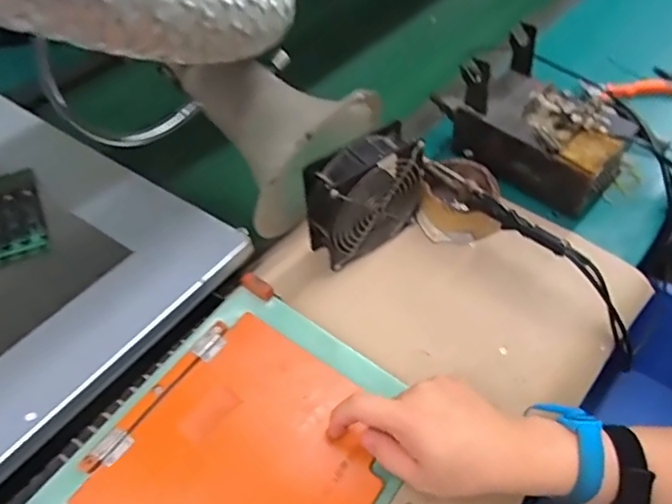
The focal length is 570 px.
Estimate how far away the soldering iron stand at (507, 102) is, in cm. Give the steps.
Endpoints: (467, 62), (601, 196)
True span ~ 22.3 cm
Span in the image = sqrt((601 - 467)**2 + (196 - 62)**2) = 190 px
Depth = focal length * true span / span in the image = 570 * 22.3 / 190 = 66.9 cm
